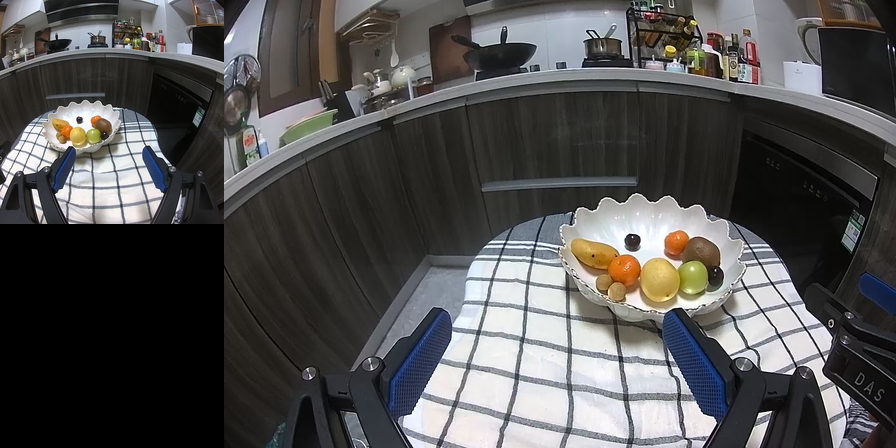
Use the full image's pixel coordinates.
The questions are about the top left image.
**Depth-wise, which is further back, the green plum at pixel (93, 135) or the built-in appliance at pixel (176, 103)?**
The built-in appliance.

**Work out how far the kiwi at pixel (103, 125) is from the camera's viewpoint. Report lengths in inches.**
About 14 inches.

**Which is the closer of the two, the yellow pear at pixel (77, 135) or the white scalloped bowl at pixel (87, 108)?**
The yellow pear.

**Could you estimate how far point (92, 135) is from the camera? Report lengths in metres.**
About 0.32 metres.

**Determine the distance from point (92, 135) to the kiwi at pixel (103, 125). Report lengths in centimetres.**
About 5 centimetres.

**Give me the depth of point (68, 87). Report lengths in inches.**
About 34 inches.

